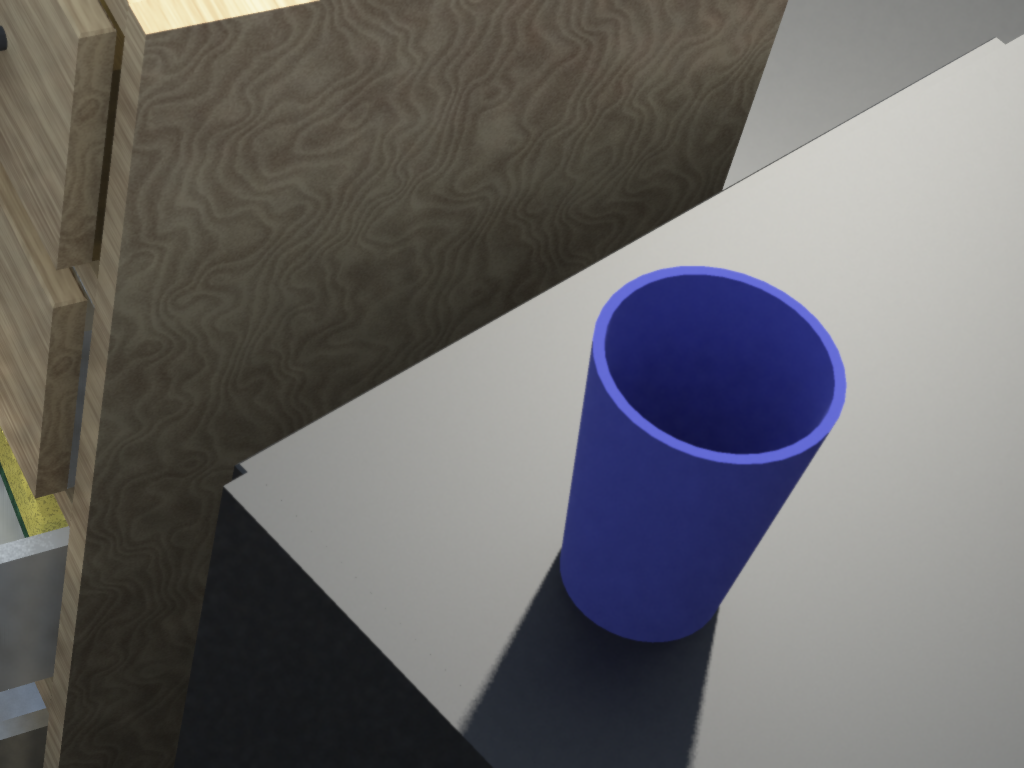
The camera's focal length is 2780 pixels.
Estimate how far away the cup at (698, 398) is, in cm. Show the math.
Actual size ≈ 10.4 cm
Edges: (571, 598), (770, 285)
Apparent size = √((770 - 571)² + (598 - 285)²) = 371 px
Distance from the camera = focal length × actual size / apparent size = 2780 × 10.4 / 371 = 77.9 cm
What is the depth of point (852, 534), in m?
0.794
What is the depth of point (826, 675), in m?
0.759
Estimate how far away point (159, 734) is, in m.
1.104
